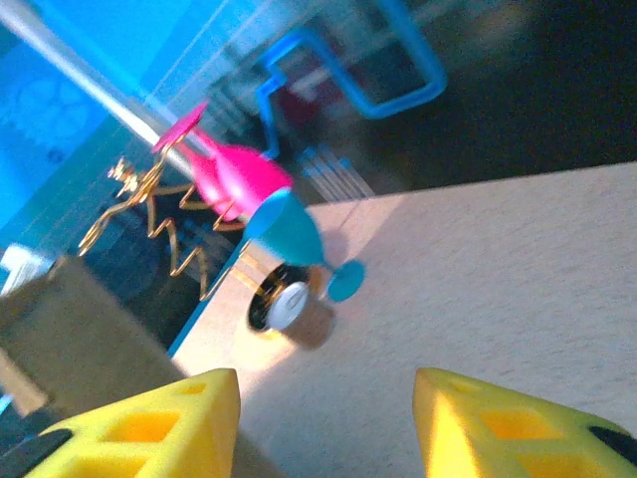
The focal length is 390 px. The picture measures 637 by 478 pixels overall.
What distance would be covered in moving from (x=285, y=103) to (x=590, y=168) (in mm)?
414

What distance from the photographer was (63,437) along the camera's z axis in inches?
2.45

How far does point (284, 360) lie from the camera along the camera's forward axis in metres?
0.576

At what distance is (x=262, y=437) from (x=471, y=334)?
30.3 cm

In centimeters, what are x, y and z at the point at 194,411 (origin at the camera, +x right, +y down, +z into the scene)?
(-2.3, 3.0, 7.0)

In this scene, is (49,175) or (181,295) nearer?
(49,175)

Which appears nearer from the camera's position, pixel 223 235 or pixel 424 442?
pixel 424 442

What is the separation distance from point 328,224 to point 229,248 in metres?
0.373

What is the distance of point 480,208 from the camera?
1.622 feet

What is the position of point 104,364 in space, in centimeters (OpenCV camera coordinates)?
(-9.3, 5.2, 16.6)

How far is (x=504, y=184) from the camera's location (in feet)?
1.614

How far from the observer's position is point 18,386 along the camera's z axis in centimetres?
15.1

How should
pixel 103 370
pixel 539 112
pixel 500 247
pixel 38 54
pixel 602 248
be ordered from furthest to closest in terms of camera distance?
pixel 38 54
pixel 500 247
pixel 539 112
pixel 602 248
pixel 103 370

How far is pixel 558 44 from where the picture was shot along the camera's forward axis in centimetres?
33.7

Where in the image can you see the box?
[71,329]

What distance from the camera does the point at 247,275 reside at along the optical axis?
84.7 cm

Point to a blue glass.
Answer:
(290, 234)

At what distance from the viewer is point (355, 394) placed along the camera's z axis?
0.447m

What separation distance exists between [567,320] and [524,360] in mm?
52
